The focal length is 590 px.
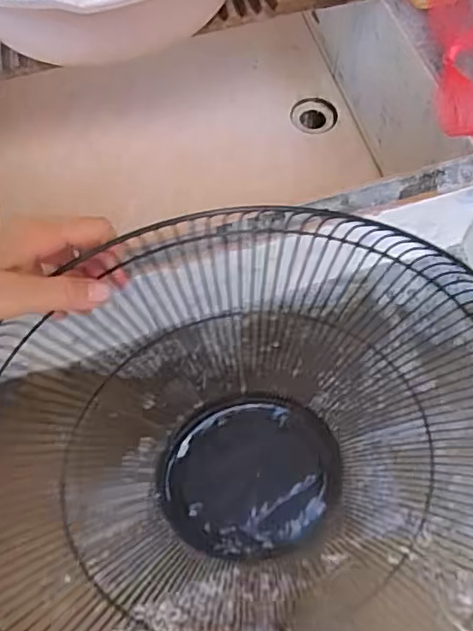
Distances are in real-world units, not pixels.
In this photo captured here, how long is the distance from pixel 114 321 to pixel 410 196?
28.5 centimetres

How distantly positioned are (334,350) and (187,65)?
456 millimetres

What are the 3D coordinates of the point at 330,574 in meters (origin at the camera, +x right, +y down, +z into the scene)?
(0.073, 0.192, 0.494)

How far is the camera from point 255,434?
0.466m

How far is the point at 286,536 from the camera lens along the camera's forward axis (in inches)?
19.00

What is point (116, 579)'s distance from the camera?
486mm

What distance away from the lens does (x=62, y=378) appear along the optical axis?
0.559 meters

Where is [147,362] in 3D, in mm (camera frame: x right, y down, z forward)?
(-80, 36, 546)

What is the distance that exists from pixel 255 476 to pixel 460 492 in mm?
157

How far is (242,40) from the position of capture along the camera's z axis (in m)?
0.747

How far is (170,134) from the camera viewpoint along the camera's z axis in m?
0.747

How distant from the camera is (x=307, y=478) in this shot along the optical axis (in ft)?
1.553

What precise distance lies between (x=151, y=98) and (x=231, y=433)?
48.2 cm

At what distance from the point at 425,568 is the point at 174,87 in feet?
1.983

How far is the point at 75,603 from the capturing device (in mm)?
483

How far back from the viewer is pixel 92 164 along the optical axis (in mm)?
749

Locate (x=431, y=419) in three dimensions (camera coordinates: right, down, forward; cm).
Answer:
(15.9, 7.9, 49.9)
